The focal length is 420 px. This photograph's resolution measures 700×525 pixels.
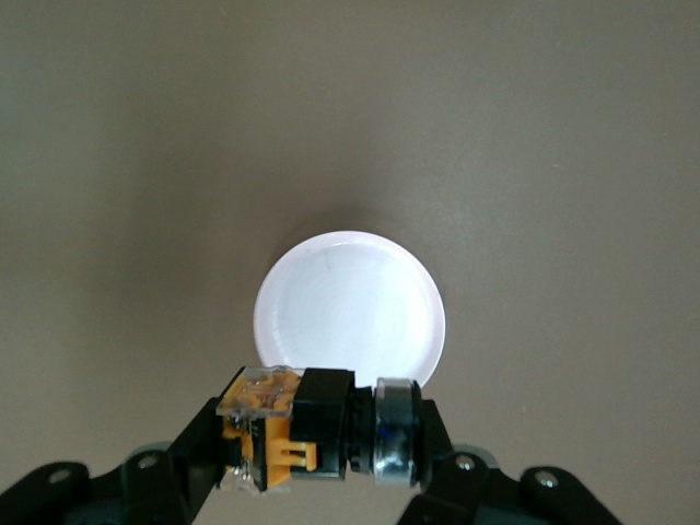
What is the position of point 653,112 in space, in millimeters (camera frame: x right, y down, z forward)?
(271, -137, 378)

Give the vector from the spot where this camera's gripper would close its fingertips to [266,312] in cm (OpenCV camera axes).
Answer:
(-7.5, -1.2, 25.7)

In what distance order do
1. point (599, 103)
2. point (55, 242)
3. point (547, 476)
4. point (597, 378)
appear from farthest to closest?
point (55, 242), point (597, 378), point (599, 103), point (547, 476)

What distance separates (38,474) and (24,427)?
1.583 ft

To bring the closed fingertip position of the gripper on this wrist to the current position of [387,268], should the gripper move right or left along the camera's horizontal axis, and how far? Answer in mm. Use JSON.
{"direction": "right", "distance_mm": 44}

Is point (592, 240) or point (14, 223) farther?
point (14, 223)

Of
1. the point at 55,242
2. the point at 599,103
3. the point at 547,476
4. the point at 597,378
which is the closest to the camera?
the point at 547,476

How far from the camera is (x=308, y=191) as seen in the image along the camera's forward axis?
41.3cm

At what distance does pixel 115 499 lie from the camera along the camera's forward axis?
0.346ft

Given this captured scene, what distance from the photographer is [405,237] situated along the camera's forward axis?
41.0 centimetres

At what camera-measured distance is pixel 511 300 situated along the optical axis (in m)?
0.41

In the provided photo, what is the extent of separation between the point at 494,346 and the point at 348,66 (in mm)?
304

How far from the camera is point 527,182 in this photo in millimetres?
394

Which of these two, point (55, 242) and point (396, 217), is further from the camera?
point (55, 242)

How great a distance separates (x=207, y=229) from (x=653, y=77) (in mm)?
439

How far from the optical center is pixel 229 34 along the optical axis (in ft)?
1.32

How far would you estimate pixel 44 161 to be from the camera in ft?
1.42

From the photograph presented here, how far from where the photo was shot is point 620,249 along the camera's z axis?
39.4cm

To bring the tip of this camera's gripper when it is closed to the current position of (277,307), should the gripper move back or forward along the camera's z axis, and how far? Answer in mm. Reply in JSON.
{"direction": "forward", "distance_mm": 259}

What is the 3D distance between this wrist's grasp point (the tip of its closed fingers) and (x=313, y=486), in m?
0.34

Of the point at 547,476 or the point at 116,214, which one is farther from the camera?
the point at 116,214

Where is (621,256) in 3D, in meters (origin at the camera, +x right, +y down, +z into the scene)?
(0.253, -0.007, 0.394)

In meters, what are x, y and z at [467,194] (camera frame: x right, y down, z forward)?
(0.109, -0.066, 0.400)

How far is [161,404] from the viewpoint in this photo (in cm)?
45.2

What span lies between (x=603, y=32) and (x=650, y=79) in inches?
2.35

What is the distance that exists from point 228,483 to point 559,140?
390mm

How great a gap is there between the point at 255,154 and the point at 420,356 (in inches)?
10.02
